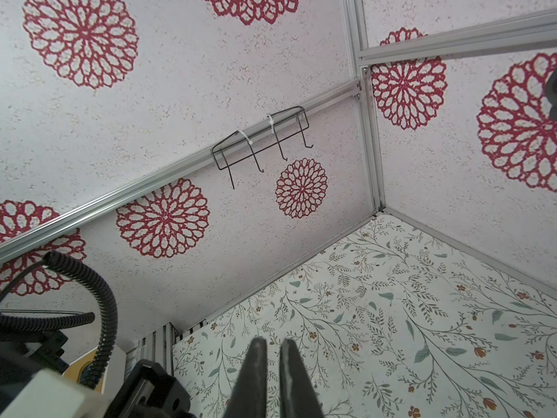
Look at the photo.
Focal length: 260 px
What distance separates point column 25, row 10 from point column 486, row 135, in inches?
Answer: about 32.9 in
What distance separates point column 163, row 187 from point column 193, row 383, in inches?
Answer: about 16.2 in
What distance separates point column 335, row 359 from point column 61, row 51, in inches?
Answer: about 28.9 in
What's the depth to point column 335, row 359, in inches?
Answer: about 19.6 in
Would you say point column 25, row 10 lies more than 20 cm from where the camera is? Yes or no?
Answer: yes
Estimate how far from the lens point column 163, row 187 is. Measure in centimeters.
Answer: about 58.9 cm
